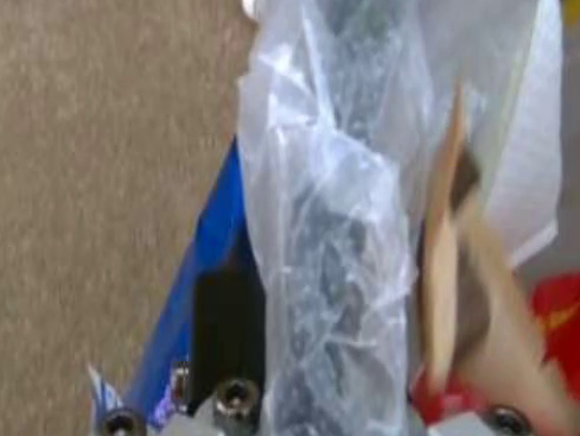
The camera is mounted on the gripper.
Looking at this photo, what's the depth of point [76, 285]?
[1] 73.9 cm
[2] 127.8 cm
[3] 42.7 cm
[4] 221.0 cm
[3]
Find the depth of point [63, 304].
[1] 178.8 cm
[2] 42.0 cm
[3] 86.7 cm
[2]
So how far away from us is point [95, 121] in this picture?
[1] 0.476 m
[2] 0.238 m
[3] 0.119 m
[1]
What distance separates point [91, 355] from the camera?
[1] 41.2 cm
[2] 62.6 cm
[1]
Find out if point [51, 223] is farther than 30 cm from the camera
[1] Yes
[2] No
[1]
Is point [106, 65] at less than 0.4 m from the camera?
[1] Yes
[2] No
[2]
